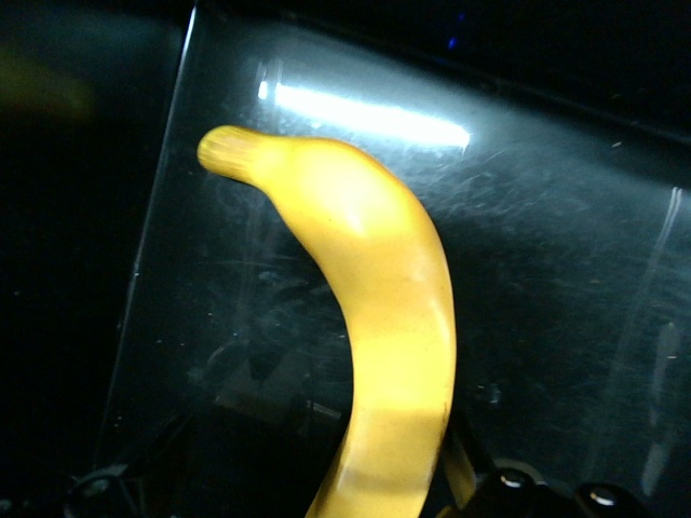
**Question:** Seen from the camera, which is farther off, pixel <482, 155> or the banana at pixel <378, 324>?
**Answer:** Pixel <482, 155>

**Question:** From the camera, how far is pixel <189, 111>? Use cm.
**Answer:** Around 15.6 centimeters

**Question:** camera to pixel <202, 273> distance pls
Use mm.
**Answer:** Around 168 millimeters

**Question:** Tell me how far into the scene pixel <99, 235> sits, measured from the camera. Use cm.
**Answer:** Around 14.5 centimeters

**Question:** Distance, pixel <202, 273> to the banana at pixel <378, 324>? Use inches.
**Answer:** Around 3.2 inches

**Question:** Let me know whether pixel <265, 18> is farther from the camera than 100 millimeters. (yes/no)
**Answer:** Yes

